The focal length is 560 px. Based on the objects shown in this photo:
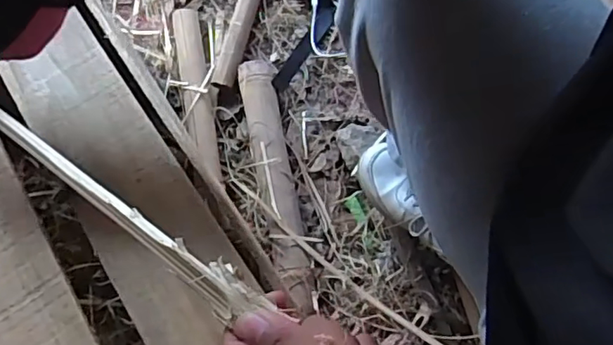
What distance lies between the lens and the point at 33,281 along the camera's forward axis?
436 millimetres

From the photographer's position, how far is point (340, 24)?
0.513 m

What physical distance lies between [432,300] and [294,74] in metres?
0.419

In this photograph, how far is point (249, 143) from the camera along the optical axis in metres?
0.865

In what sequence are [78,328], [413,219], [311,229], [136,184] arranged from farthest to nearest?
1. [311,229]
2. [413,219]
3. [136,184]
4. [78,328]

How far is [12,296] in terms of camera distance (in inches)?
17.15

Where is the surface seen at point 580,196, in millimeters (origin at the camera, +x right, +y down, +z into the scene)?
(165, 15, 337)

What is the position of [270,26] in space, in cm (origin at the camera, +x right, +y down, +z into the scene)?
(-6.1, -24.9, 95.2)

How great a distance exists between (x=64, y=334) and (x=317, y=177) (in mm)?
506

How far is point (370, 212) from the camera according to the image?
2.814 ft

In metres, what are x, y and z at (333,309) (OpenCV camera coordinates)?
(0.038, 0.194, 0.794)

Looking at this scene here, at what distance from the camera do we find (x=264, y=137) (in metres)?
0.852

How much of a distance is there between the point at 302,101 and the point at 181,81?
202mm

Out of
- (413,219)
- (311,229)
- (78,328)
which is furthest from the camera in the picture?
(311,229)

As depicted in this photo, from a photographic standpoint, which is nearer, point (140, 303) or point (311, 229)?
point (140, 303)

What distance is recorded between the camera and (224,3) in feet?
3.187

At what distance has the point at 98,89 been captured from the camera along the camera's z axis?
0.507m

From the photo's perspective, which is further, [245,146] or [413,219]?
[245,146]

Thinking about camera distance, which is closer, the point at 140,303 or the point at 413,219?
the point at 140,303

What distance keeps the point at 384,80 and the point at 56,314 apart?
0.327m

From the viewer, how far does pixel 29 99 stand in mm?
510

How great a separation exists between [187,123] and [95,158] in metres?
0.413

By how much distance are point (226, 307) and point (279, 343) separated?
0.047 metres
